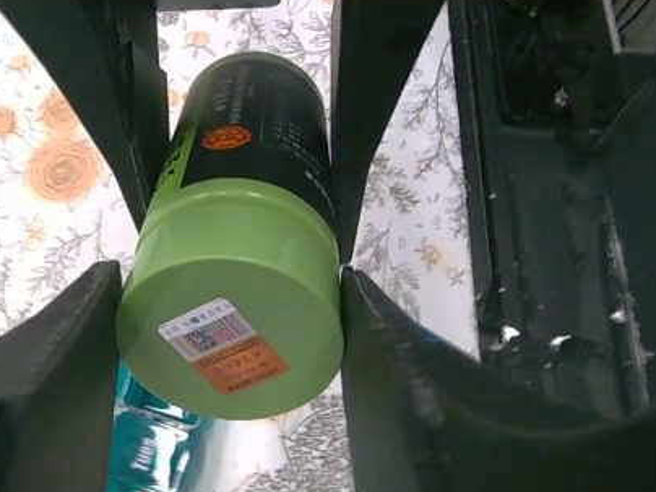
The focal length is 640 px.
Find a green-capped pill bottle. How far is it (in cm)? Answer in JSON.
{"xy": [228, 314], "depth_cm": 13.0}
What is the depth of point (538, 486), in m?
0.05
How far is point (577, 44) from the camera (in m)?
0.38
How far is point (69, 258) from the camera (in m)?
0.36
